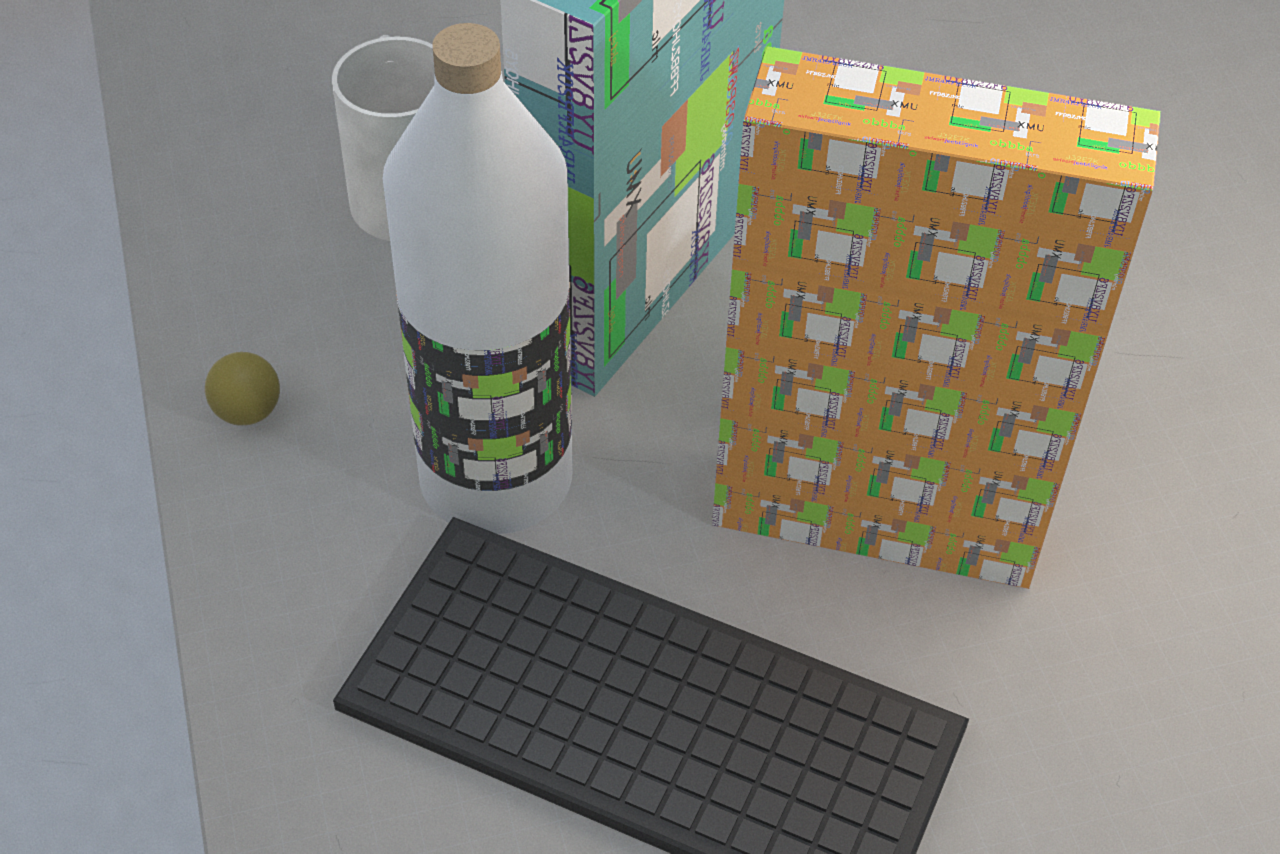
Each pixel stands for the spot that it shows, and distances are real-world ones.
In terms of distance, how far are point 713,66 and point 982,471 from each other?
27.5cm

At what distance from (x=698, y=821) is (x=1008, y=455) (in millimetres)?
241

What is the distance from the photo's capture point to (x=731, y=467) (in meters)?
1.02

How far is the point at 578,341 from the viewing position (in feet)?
3.58

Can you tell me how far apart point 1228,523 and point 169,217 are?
2.218ft

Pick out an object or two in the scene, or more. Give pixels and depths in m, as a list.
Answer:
- box (919, 308): 0.894 m
- bottle (483, 292): 0.906 m

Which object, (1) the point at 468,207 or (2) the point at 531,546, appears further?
(2) the point at 531,546

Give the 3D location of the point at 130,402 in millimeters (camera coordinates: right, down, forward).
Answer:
(-603, -29, 2242)

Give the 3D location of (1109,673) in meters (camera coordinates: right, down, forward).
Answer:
(0.250, 0.131, 1.007)

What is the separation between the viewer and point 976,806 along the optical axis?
0.96 m

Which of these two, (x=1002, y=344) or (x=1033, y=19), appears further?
(x=1033, y=19)

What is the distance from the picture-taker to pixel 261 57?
131.2 centimetres

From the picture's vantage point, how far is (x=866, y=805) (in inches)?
36.87

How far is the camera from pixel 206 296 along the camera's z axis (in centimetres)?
116.9

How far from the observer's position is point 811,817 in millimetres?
932

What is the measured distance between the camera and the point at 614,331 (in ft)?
3.62

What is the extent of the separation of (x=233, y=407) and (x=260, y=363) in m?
0.03
